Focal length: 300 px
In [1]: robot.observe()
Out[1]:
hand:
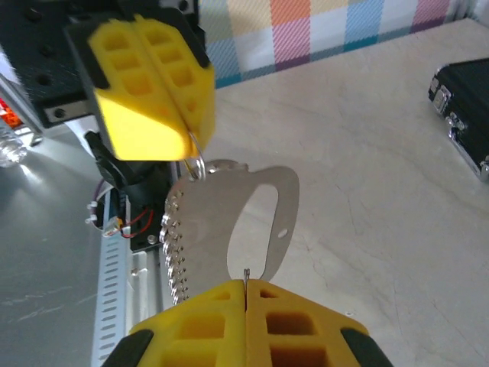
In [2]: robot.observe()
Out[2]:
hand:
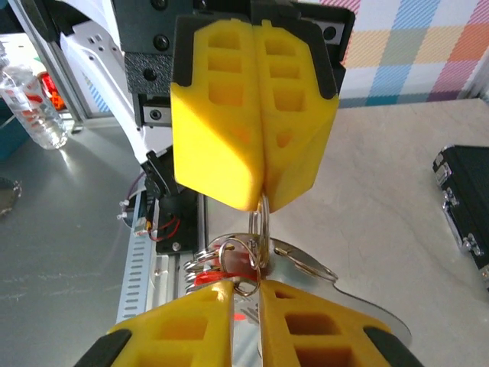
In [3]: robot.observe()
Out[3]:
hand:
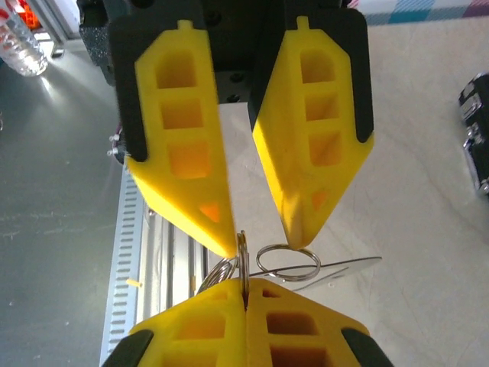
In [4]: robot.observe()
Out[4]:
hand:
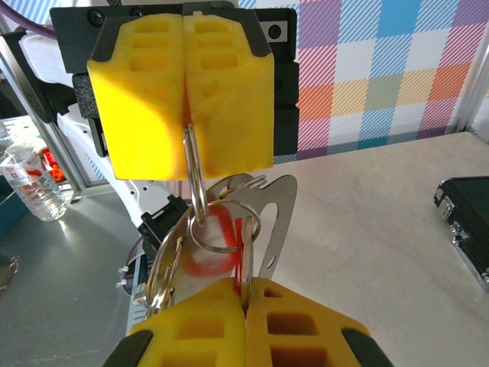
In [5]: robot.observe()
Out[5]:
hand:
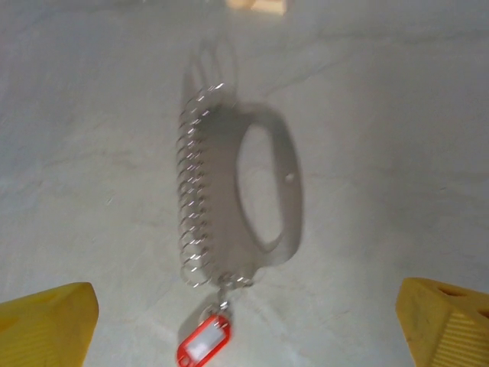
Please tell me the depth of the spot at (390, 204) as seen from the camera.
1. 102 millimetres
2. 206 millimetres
2
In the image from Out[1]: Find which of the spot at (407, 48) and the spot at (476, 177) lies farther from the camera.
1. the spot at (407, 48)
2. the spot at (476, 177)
1
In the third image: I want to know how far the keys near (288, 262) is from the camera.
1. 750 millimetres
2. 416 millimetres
2
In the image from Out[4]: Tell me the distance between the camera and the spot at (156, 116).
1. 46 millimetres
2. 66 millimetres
2
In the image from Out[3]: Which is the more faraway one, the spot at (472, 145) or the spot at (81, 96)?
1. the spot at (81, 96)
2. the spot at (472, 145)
1
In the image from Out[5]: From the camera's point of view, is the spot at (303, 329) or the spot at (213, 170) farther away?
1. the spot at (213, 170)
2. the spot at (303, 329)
1
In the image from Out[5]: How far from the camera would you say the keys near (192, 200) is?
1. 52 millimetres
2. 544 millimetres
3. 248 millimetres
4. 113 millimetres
3
